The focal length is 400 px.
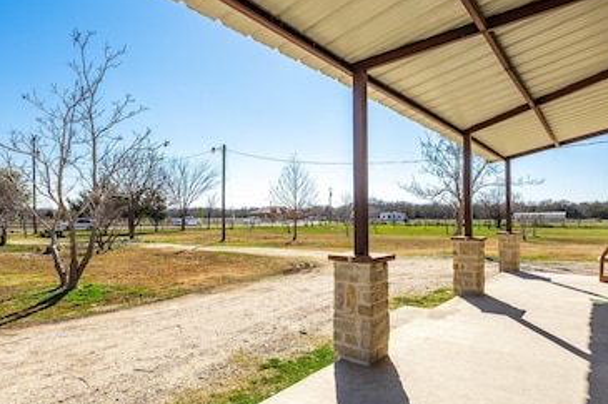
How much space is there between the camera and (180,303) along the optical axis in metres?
7.69

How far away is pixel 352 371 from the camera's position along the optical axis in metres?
3.95

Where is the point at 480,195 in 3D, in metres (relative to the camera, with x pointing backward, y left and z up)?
(-29.64, -12.52, 0.25)

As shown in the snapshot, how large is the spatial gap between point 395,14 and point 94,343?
5327mm

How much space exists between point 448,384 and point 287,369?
1.62m

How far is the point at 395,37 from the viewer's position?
417 centimetres

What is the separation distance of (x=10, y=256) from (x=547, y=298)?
17.7 m

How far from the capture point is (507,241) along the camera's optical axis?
1118 centimetres

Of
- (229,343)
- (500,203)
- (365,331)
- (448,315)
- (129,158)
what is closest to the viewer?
(365,331)

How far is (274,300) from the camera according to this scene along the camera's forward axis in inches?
316

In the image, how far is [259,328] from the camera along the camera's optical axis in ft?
19.3

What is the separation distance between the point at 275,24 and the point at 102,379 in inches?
153

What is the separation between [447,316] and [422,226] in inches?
1686

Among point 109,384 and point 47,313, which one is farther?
point 47,313

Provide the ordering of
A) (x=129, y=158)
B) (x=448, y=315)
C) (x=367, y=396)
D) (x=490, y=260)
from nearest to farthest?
(x=367, y=396), (x=448, y=315), (x=129, y=158), (x=490, y=260)

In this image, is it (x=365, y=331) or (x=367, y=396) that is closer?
(x=367, y=396)

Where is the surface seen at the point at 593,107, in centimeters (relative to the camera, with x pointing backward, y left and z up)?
(-819, -548, 174)

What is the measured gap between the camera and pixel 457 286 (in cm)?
786

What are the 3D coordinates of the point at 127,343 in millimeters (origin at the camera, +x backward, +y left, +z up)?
(-5123, 2428, -1954)

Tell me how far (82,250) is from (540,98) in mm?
19380

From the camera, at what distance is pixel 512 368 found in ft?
13.2

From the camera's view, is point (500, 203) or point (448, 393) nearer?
point (448, 393)

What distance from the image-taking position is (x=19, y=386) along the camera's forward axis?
3687mm
